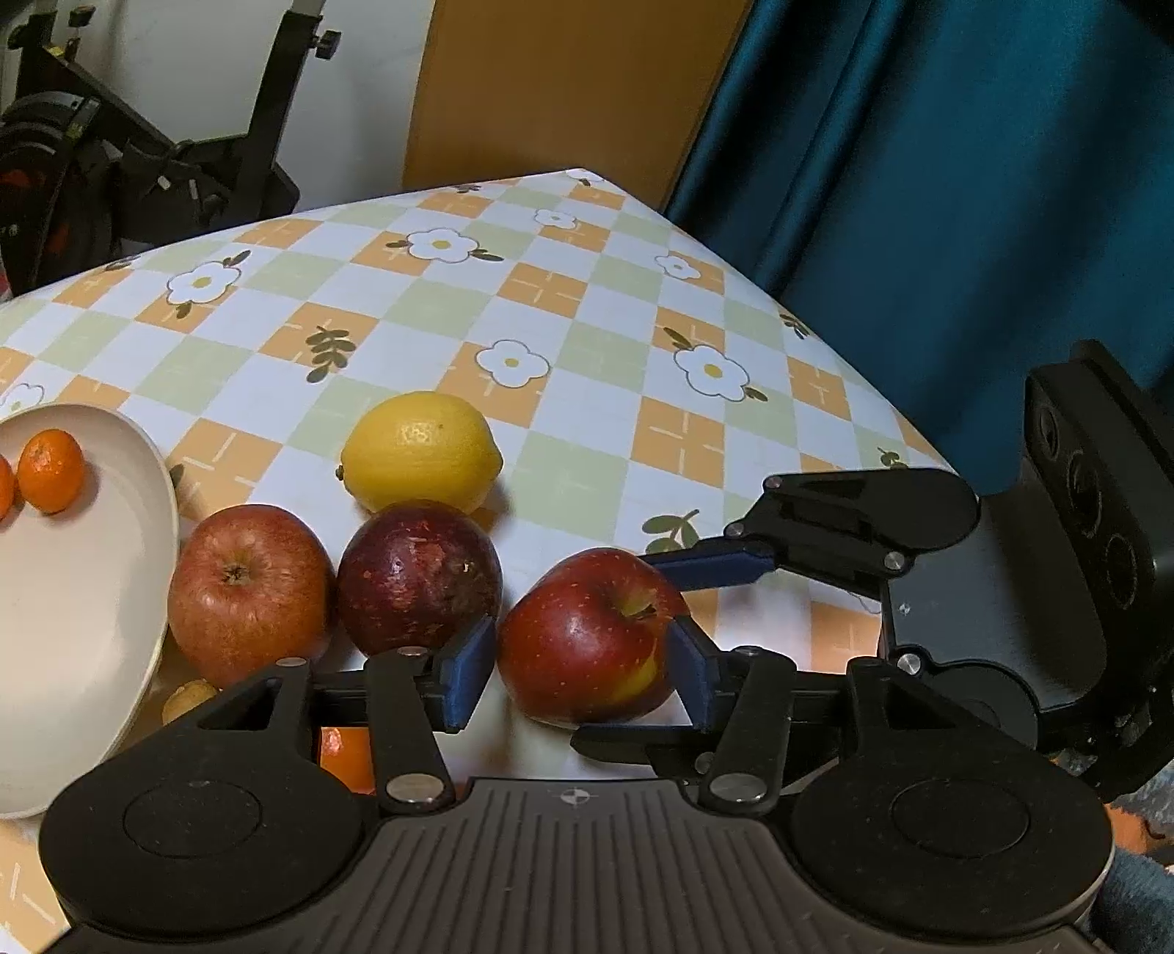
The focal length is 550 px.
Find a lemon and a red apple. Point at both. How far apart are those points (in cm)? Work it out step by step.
Lemon: pixel (422, 445), depth: about 19.3 cm
Red apple: pixel (580, 643), depth: about 15.5 cm
Offset across the image: about 8.3 cm
Depth offset = 19.3 - 15.5 = 3.8 cm
Straight-line distance = sqrt(offset across the image^2 + depth offset^2) = sqrt(8.3^2 + 3.8^2) = 9.1 cm
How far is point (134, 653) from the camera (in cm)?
15.0
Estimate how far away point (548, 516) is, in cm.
25.2
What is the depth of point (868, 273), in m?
0.427
